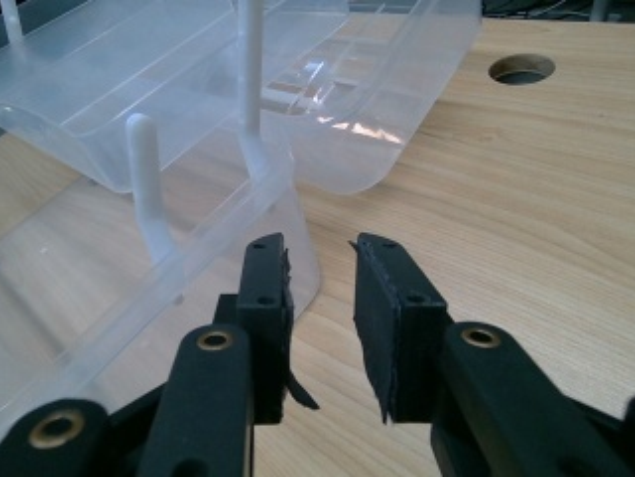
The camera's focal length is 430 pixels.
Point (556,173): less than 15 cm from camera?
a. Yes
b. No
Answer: b.
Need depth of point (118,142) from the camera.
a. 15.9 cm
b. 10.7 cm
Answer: a.
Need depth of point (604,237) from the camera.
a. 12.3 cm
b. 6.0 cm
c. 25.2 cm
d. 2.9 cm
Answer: c.
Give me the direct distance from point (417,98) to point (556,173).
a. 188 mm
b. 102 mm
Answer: b.
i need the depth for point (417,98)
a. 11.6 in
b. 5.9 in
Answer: a.
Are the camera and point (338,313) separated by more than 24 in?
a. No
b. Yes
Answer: a.
